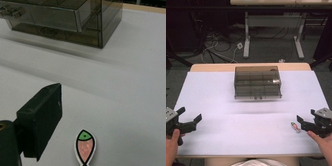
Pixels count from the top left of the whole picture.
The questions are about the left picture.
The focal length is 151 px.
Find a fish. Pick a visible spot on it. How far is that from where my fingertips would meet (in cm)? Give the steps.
Where the fingertips would meet: at (113, 91), depth: about 11.2 cm
Fish: at (84, 146), depth: about 16.3 cm
Ahead = object depth - fingertip depth = 16.3 - 11.2 = 5.1 cm
Right of the fingertips: about -2.7 cm
Down from the fingertips: about 6.3 cm
Total distance = sqrt(ahead^2 + right^2 + down^2) = sqrt(5.1^2 + (-2.7)^2 + 6.3^2) = 8.5 cm
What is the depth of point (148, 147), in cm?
16.9
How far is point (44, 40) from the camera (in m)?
0.320
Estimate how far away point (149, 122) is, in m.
0.188
